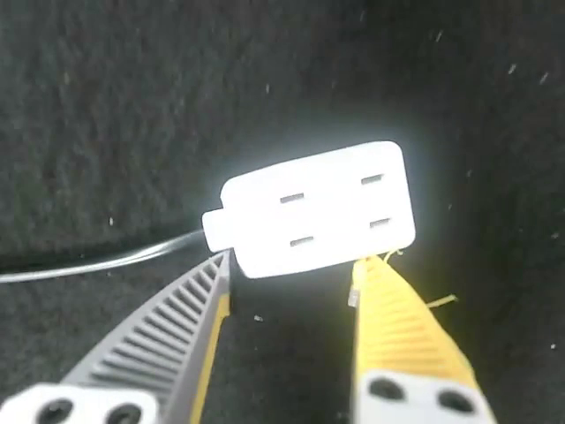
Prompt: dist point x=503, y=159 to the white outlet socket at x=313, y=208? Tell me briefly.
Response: Estimated: 72 mm.

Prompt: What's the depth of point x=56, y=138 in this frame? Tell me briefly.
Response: Close to 123 mm.

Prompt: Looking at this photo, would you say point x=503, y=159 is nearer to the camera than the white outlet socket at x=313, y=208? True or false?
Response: false

